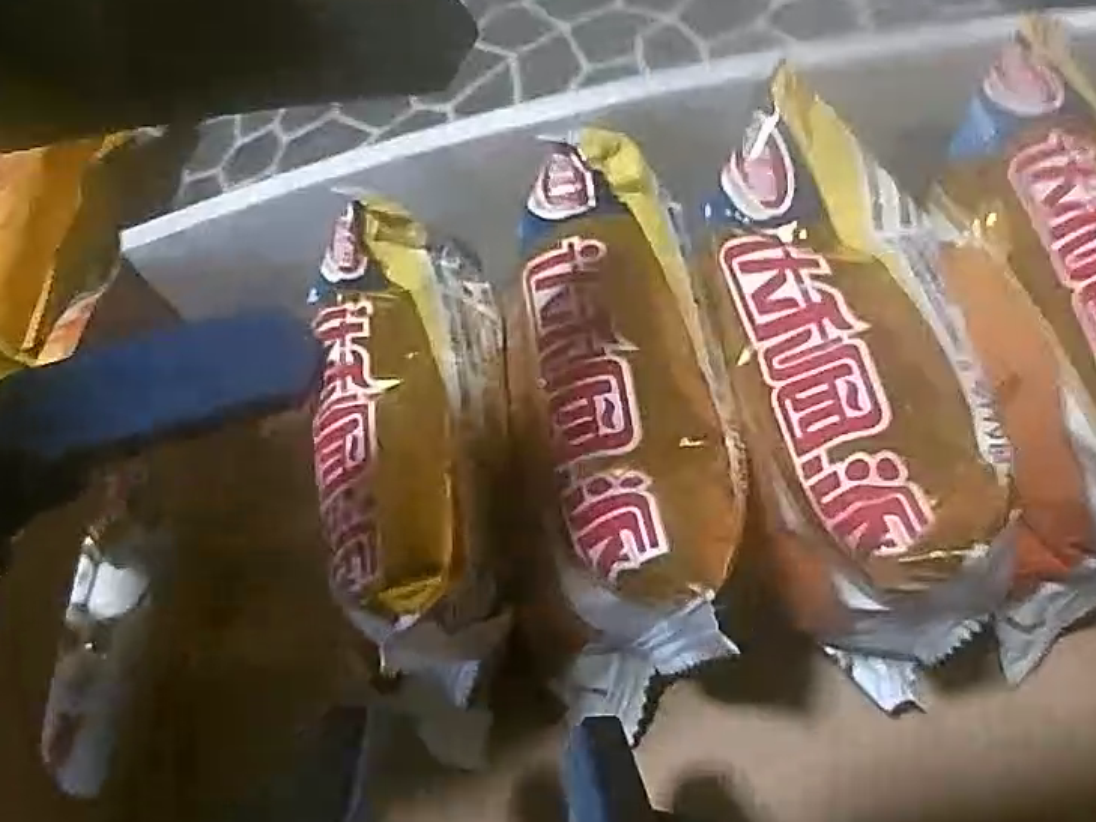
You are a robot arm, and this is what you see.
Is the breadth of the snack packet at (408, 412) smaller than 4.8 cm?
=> Yes
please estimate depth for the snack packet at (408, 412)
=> 14.2 cm
